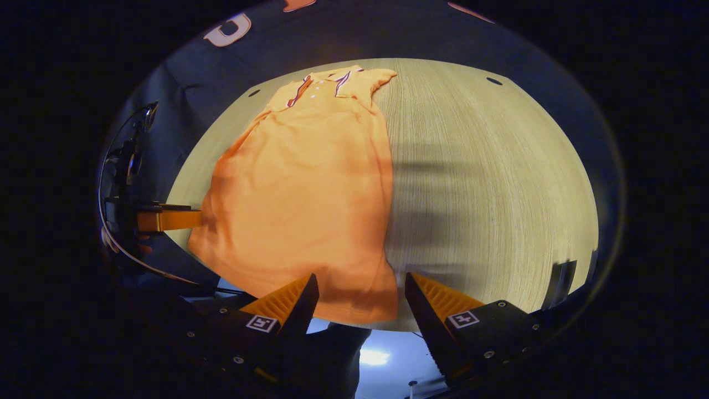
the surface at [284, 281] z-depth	6.2in
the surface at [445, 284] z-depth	5.2in
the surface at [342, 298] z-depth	5.6in
